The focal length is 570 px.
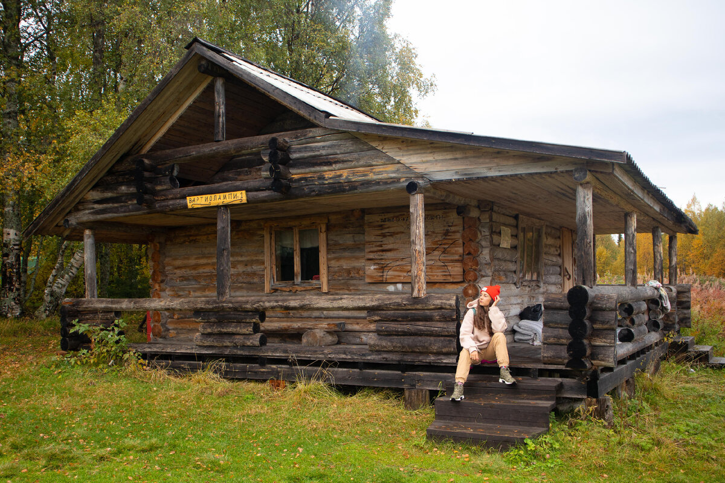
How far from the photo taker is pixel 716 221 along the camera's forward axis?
38.3m

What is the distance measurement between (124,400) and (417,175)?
553 cm

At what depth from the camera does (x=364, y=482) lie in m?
5.36

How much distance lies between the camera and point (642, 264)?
137 ft

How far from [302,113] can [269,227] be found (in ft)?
12.4

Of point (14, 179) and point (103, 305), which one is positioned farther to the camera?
point (14, 179)

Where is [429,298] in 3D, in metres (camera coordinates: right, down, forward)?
(0.96, 0.82, 8.12)

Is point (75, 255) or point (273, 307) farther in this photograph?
point (75, 255)

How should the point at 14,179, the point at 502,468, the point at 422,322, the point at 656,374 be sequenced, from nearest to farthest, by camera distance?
the point at 502,468
the point at 422,322
the point at 656,374
the point at 14,179

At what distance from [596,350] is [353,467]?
331cm

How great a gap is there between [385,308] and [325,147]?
274 cm

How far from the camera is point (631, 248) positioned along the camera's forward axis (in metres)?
10.5

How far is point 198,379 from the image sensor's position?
934cm

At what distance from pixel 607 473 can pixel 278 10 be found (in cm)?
2264

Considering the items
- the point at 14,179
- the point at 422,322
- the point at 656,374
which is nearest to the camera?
the point at 422,322

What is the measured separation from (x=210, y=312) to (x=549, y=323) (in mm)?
5807

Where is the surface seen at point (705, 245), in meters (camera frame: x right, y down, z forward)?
(22.96, 0.26, 37.94)

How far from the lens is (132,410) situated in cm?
802

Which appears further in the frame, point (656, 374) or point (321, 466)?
point (656, 374)

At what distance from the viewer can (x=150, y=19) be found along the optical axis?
67.9 feet

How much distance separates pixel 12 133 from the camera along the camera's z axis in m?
17.2

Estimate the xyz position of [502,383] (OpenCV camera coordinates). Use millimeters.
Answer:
(1781, 1804, 7211)

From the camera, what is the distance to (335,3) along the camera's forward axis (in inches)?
1044
